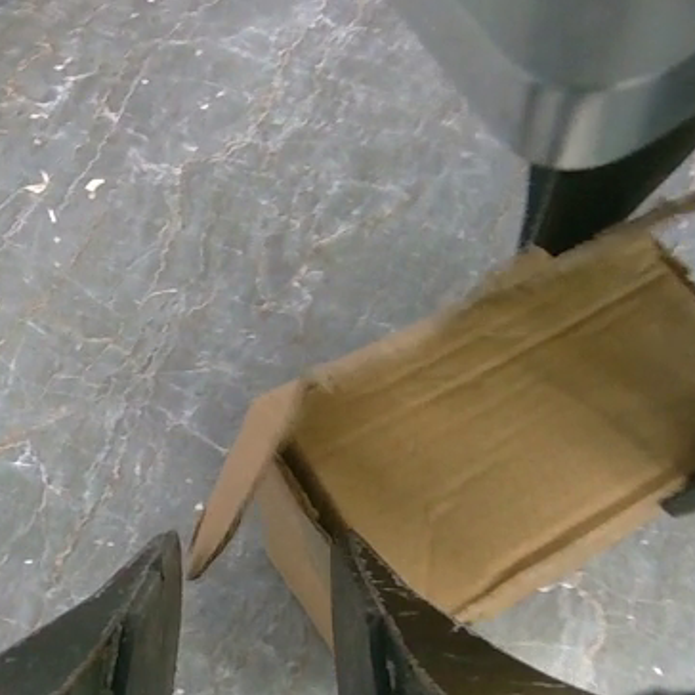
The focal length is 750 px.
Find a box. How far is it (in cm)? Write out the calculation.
Pixel: (493, 443)
Endpoints: (486, 281), (625, 536)
Size in the image = √((625 - 486)² + (536 - 281)²) = 290 px
Real size ≈ 6.7 cm
Distance from the camera = focal length · real size / size in the image = 750 · 6.7 / 290 = 17.3 cm
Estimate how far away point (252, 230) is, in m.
0.313
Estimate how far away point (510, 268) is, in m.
0.179
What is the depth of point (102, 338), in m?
0.296
